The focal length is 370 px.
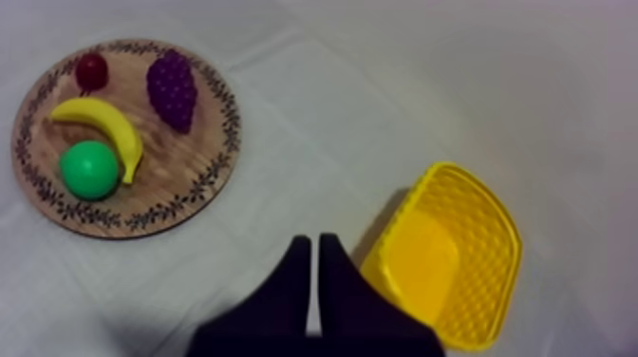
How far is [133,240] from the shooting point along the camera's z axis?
35.0 cm

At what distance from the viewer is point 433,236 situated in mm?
517

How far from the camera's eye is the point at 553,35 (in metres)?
0.432

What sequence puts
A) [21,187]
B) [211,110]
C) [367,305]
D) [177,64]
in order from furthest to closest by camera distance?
[211,110]
[177,64]
[21,187]
[367,305]

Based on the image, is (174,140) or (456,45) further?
(456,45)

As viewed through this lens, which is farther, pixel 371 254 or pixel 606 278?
pixel 606 278

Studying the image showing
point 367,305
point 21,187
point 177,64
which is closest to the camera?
point 367,305

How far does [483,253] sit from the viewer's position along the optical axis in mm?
485

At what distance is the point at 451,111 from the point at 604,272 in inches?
17.47

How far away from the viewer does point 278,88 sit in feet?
1.754

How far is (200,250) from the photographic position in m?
0.379

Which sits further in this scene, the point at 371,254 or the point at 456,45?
the point at 456,45

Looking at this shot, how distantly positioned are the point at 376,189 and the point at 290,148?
0.434 ft

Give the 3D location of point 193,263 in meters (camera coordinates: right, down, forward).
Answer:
(-0.145, 0.089, 0.369)

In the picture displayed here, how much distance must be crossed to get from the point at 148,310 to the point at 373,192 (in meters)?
0.331

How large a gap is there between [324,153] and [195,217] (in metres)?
0.201

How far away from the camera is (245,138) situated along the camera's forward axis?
1.546 feet

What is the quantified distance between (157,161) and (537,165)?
56.9 cm

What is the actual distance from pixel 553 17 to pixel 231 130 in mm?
477

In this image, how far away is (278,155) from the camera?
0.479 m

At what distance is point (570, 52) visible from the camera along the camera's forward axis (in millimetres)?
429

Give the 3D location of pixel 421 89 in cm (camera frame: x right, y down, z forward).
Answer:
(15.4, -15.1, 59.4)

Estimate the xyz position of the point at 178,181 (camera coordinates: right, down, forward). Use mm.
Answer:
(-172, 2, 398)
